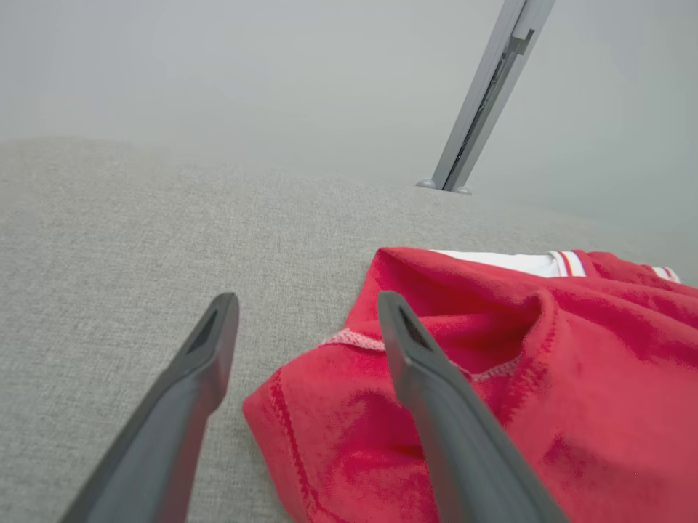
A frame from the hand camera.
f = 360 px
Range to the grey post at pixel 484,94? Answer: 25.1 inches
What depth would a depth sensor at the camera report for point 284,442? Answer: 4.4 inches
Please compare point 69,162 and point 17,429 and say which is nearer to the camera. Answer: Point 17,429
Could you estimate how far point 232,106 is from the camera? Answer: 24.3 inches
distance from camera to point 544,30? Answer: 22.4 inches
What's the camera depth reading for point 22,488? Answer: 4.0 inches
